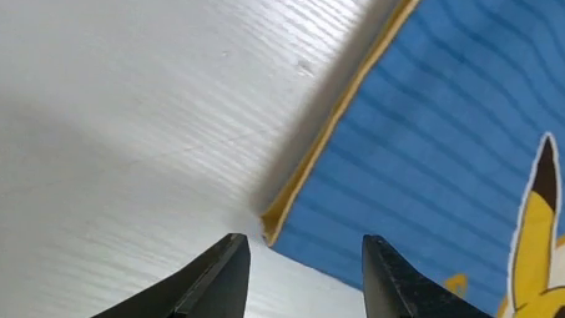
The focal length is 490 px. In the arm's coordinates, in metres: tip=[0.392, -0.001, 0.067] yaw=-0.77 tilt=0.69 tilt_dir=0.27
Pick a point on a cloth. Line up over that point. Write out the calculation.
Cloth: pixel (518, 71)
Where the gripper would land: (255, 194)
Offset right in the image ≈ 0.119 m
Offset up in the image ≈ 0.046 m
Image right, in the arm's axes = (cos(yaw), sin(yaw)) = (cos(-0.77), sin(-0.77)) = (0.718, -0.696)
Image up, in the arm's axes = (-sin(yaw), cos(yaw)) = (0.696, 0.718)
Move = offset right × image right + offset up × image up = 0.119 × (0.718, -0.696) + 0.046 × (0.696, 0.718) = (0.117, -0.050) m
Goal = tip + move = (0.392, -0.001) + (0.117, -0.050) = (0.509, -0.051) m
Distance to move = √(0.117² + (-0.050)²) = 0.127 m
Lined up before the move (within 0.02 m)? 0.127 ≥ 0.02, so no
